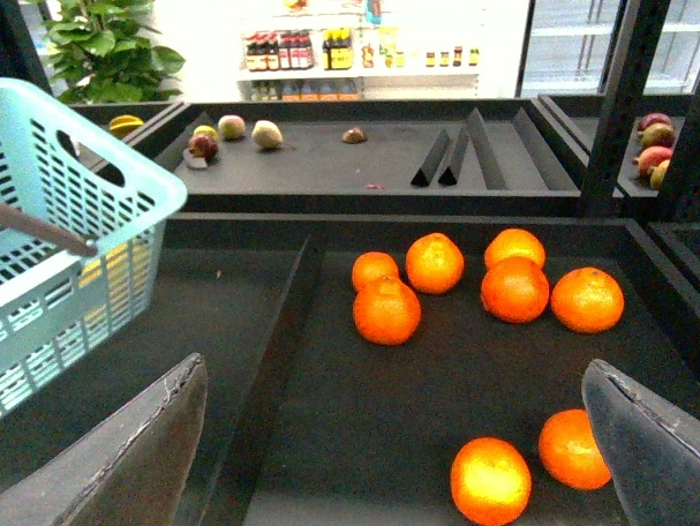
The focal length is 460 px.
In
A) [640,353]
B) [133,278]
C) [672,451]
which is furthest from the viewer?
[640,353]

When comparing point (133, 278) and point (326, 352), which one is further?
point (326, 352)

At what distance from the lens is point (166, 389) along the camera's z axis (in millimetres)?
84

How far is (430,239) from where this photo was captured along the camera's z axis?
76.2 cm

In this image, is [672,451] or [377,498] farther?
[377,498]

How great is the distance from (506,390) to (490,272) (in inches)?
7.29

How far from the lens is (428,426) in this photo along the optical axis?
567 millimetres

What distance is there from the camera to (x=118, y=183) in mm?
859

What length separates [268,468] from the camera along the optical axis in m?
0.533

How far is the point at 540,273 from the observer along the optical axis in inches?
26.94

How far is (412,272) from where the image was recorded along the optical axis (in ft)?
2.465

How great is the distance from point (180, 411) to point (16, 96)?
0.563 meters

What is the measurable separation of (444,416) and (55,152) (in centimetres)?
55.3

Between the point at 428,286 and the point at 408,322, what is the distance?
0.367 ft

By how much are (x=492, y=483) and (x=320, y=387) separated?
0.892ft

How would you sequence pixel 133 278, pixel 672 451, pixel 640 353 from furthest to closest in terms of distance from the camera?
pixel 640 353, pixel 133 278, pixel 672 451

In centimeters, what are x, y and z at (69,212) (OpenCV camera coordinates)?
(-35.0, -6.3, 57.7)

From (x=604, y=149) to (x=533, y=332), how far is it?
34.1 centimetres

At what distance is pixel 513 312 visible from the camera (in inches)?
26.27

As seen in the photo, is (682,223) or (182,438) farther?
(682,223)

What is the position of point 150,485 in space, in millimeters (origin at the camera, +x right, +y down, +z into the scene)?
(-34, 38, 77)

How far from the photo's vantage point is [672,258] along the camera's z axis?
0.719m

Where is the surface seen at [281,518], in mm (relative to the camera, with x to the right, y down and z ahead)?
(-73, 274, 485)
